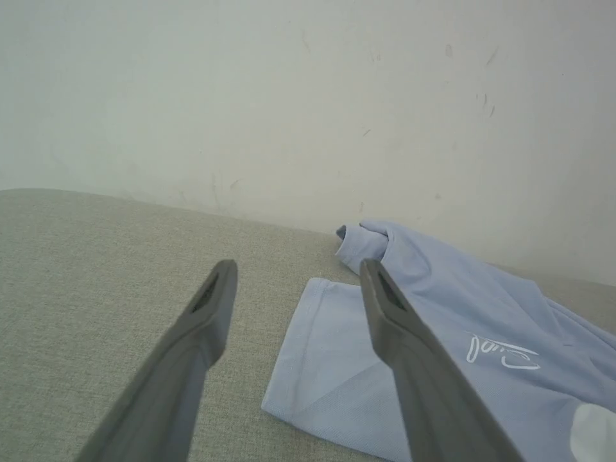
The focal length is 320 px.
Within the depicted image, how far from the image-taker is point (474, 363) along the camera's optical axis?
0.855 feet

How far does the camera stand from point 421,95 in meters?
0.470

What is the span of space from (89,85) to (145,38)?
0.394ft

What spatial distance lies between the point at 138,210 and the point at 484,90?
0.515 m

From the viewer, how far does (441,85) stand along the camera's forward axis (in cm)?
46.0

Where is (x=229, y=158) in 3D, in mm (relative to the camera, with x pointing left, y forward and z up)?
(132, 530, 121)

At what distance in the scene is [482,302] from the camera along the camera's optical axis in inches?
11.56

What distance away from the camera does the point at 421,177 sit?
53.7cm

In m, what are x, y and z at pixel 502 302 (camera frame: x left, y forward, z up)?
(-0.180, 0.293, -0.067)

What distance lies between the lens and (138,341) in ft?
0.740

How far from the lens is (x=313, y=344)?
24.9 centimetres

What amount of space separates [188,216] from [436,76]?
1.320 ft

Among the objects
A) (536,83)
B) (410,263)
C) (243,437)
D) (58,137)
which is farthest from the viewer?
(58,137)

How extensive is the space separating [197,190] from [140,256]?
27.0 cm

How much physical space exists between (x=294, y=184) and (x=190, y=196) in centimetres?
18.8

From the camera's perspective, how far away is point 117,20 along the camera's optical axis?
1.400 feet

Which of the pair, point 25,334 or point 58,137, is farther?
point 58,137

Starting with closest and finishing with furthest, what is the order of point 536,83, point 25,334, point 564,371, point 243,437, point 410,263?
point 243,437 < point 25,334 < point 564,371 < point 410,263 < point 536,83

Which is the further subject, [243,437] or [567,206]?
[567,206]

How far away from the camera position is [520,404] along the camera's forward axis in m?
0.232

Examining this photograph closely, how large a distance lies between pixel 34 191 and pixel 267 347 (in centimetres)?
42.9

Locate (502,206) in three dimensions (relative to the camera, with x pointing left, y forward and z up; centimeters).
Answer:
(-34.8, 56.2, 4.2)
